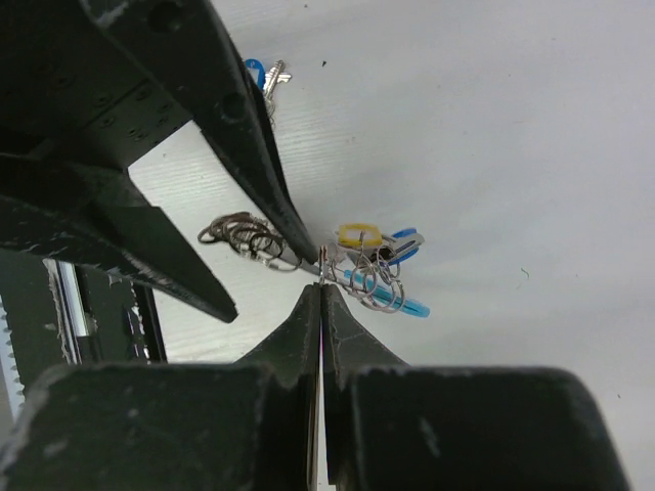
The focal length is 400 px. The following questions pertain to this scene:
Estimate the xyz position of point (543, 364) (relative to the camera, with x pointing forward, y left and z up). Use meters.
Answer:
(0.324, -0.177, -0.096)

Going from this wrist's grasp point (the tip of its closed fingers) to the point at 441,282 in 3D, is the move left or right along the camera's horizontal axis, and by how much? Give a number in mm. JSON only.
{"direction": "right", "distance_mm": 95}

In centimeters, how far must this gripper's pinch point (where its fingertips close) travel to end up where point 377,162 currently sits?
20.1

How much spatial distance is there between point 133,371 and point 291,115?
0.318m

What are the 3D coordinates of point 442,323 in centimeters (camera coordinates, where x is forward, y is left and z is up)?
(32.6, -9.4, -6.3)

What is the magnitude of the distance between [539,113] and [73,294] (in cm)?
41.5

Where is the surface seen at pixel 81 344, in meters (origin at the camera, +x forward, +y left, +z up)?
(0.334, 0.208, -0.082)

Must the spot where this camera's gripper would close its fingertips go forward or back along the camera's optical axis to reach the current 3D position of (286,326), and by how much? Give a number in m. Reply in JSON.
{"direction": "back", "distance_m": 0.047}

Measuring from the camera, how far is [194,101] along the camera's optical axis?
10.3 centimetres

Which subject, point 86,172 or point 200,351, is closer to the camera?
point 86,172

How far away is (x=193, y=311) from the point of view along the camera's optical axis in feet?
1.097

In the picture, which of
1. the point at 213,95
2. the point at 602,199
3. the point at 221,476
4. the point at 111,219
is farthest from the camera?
the point at 602,199

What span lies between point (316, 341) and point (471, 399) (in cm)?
6.4

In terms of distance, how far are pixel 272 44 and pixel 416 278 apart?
0.226 meters

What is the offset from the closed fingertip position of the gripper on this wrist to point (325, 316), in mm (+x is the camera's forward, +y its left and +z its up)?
(-37, -1, -3)

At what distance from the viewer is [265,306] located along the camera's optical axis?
33.1 centimetres

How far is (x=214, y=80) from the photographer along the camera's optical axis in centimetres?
10.0

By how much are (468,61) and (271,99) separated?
16.3 cm

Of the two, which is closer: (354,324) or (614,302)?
(354,324)

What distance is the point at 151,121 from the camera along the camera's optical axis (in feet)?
0.468

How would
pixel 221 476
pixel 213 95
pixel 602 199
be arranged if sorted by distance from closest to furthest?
pixel 221 476 < pixel 213 95 < pixel 602 199

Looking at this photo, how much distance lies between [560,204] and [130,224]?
0.317 m

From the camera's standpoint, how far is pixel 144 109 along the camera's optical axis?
133mm

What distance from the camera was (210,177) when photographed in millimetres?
332

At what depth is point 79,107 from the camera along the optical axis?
0.111m

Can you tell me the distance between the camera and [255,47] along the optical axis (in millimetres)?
329

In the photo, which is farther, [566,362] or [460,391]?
[566,362]
